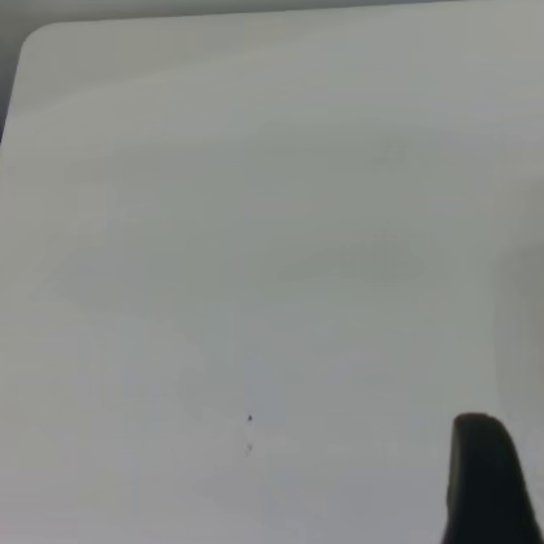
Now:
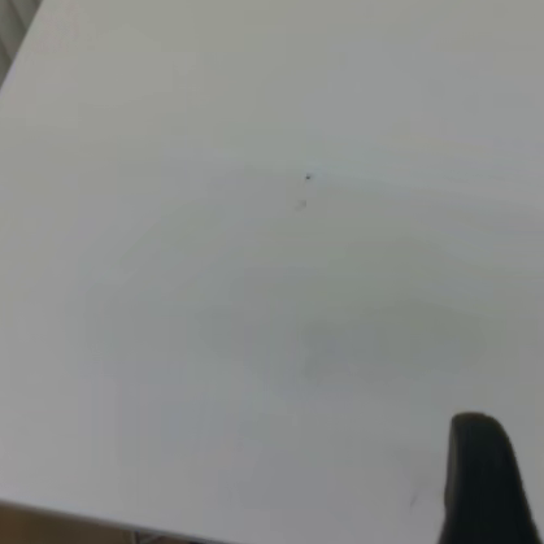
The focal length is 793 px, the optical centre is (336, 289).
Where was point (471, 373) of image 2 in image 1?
out of view
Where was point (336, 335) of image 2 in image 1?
out of view
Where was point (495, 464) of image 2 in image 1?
on the gripper
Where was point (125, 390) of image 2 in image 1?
out of view
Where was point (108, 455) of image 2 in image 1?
out of view
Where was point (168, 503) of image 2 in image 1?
out of view
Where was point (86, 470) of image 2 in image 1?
out of view
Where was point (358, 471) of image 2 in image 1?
out of view
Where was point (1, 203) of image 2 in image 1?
out of view
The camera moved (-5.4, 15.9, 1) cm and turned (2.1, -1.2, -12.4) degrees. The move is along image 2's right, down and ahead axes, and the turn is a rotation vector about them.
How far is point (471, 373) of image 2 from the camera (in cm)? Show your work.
Same point in image 1: out of view, so can't triangulate
Depth ≈ 44.2 cm
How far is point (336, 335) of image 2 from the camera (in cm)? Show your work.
Same point in image 1: out of view, so can't triangulate
Depth ≈ 45.2 cm
